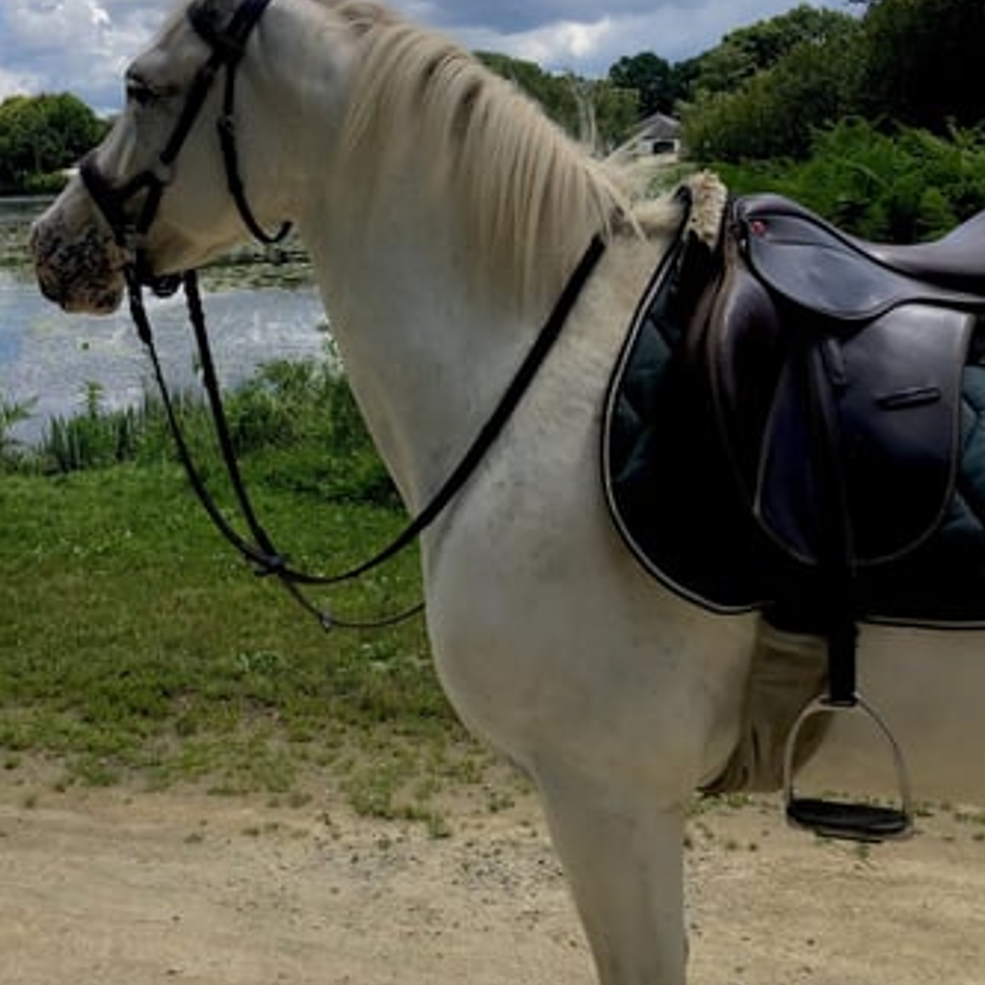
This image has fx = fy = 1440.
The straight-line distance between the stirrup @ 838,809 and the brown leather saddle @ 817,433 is 0.45 m.
